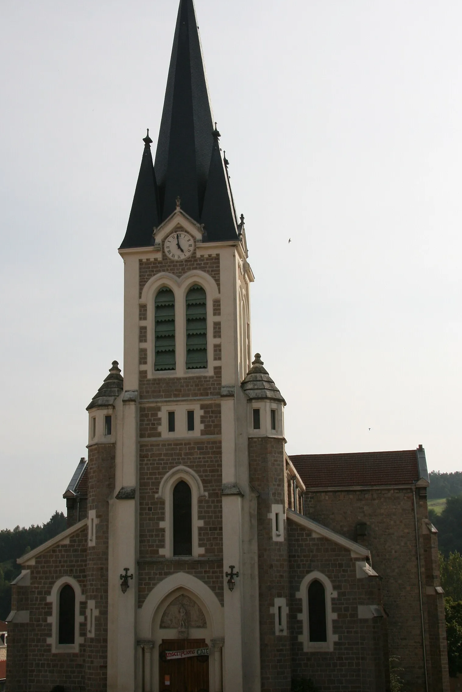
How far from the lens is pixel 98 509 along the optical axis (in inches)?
1207

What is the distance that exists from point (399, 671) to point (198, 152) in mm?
22479

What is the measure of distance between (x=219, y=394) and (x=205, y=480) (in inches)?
122

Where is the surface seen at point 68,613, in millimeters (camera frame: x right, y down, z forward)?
(-5751, 9475, 30851)

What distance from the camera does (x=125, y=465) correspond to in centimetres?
3070

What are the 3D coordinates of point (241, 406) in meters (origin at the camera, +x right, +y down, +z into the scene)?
(0.35, 2.14, 31.11)

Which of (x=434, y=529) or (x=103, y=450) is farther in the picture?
(x=434, y=529)

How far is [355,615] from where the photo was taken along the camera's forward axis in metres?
29.1

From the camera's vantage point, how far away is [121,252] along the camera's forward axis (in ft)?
110

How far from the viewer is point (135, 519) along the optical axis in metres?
30.2

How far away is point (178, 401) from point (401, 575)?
522 inches

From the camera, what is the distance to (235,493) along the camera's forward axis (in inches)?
1166

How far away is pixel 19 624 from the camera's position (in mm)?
30652

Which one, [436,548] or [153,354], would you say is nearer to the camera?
[153,354]

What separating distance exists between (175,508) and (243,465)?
2.86 metres

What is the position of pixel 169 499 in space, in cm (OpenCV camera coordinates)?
(-214, 537, 3066)

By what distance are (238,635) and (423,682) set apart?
36.8 ft

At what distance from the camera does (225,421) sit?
3075 centimetres

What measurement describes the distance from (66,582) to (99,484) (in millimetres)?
3699

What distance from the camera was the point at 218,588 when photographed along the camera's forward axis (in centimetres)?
2946

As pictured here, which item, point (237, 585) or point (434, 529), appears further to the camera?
point (434, 529)
